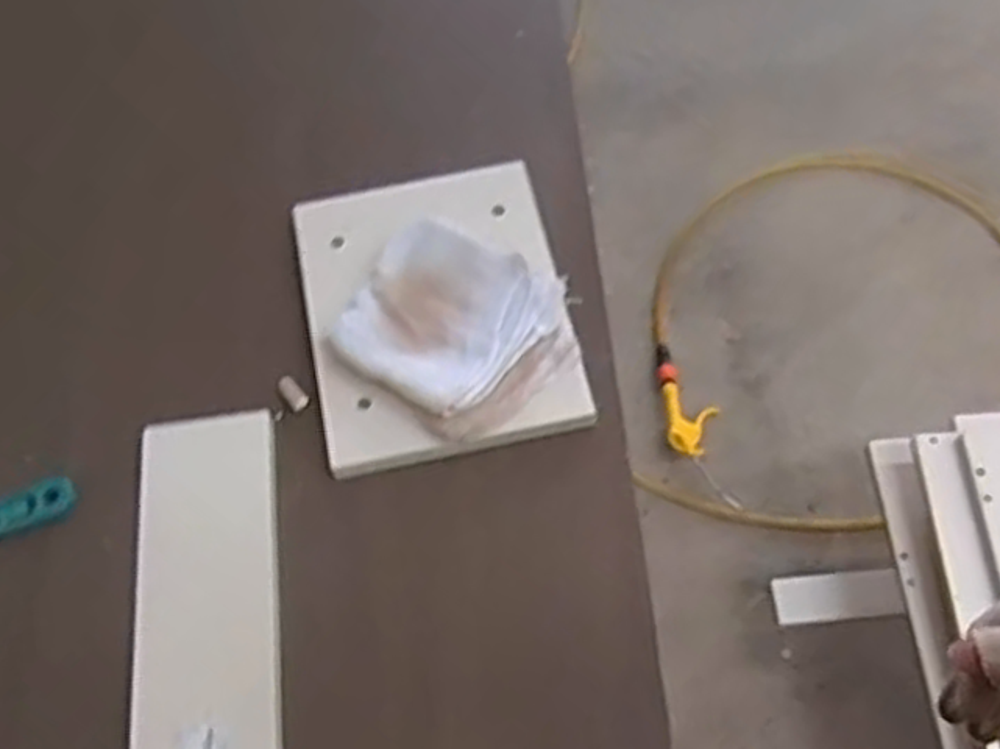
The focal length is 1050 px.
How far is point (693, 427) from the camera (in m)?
1.51
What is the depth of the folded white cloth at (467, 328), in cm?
84.1
